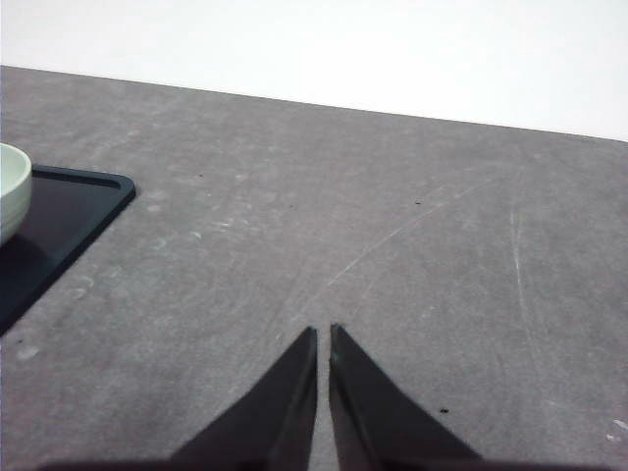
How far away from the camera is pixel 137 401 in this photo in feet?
0.779

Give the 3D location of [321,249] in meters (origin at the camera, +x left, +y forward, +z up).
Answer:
(0.001, 0.372, -0.013)

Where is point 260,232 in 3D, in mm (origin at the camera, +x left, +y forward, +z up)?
(54, 386, 2)

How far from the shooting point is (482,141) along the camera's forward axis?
0.633m

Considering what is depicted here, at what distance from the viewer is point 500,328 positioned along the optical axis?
0.313 metres

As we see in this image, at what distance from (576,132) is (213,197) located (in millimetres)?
586

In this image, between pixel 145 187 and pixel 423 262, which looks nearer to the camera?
pixel 423 262

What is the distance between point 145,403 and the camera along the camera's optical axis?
237mm

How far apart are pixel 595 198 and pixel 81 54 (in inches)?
29.51

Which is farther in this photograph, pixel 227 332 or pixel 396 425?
pixel 227 332

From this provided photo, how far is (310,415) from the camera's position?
0.100 meters

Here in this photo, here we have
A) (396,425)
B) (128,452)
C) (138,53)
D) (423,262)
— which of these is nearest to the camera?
(396,425)

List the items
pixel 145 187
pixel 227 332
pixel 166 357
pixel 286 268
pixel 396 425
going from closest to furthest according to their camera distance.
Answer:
pixel 396 425 < pixel 166 357 < pixel 227 332 < pixel 286 268 < pixel 145 187

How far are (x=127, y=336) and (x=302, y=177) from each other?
26.4 centimetres

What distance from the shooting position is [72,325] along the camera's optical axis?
0.911 feet

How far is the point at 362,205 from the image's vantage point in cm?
44.3

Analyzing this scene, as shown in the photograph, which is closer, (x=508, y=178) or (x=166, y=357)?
(x=166, y=357)

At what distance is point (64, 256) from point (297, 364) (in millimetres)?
285

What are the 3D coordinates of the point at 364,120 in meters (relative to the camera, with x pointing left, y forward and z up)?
(-0.063, 0.664, 0.171)

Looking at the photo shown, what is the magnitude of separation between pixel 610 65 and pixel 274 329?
2.131 feet

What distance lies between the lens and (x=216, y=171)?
476mm

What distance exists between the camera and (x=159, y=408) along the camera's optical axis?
0.235 meters

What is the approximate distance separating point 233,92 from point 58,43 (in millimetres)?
276
